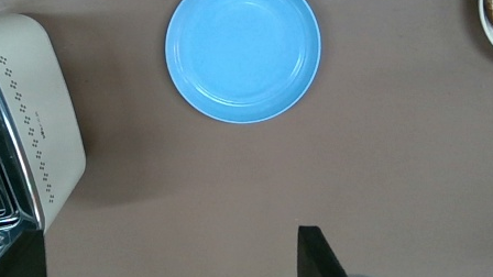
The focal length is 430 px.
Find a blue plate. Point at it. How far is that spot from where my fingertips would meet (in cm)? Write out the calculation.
Where the fingertips would meet: pixel (174, 237), depth ≈ 16.4 cm
Blue plate: pixel (243, 35), depth ≈ 55.8 cm
Ahead = object depth - fingertip depth = 55.8 - 16.4 = 39.4 cm
Right of the fingertips ≈ 6.5 cm
Down from the fingertips ≈ -11.5 cm
Total distance = √(ahead² + right² + down²) = √(39.4² + 6.5² + (-11.5)²) = 41.6 cm
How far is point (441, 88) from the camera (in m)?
0.58
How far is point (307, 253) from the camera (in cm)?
13.3
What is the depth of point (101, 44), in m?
0.57
